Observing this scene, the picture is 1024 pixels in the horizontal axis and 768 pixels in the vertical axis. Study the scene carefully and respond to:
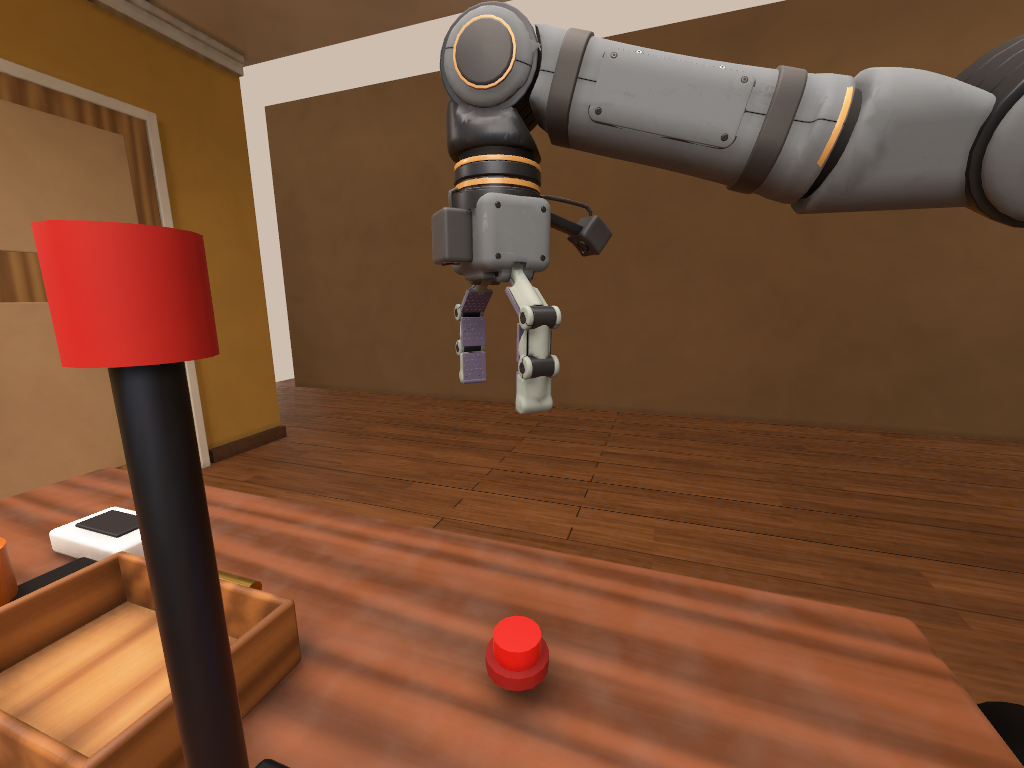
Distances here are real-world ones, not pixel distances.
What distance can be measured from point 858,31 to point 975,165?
169.64 inches

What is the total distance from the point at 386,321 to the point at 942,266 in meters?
4.85

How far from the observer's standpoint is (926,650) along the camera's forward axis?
367 millimetres

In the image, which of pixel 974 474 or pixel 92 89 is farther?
pixel 974 474

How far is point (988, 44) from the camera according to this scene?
9.365ft

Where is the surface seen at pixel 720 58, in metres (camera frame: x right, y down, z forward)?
(1.624, -2.536, 3.349)

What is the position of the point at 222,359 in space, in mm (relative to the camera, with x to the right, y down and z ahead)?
(-1995, -169, 2964)

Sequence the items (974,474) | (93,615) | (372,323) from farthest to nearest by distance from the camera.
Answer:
(372,323)
(974,474)
(93,615)

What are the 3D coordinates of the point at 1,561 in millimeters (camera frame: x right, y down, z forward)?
(-462, 161, 389)

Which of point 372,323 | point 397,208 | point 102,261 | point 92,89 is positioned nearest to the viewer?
point 102,261

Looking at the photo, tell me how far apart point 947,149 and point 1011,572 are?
2426 mm

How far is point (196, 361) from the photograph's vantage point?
2.80 meters

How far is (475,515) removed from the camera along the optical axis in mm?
2175

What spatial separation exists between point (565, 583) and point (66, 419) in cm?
283.4

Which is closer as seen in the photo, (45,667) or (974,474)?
(45,667)

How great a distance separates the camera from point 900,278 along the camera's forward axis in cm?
323.8

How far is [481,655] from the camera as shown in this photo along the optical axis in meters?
0.37

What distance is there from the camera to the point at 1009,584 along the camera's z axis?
1624 millimetres

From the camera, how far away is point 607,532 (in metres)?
2.01

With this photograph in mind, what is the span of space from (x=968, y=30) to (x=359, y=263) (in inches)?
205.47

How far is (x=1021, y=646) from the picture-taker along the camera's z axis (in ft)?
4.39

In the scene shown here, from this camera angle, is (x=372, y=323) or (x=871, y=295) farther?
(x=372, y=323)

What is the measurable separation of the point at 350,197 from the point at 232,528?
15.925ft
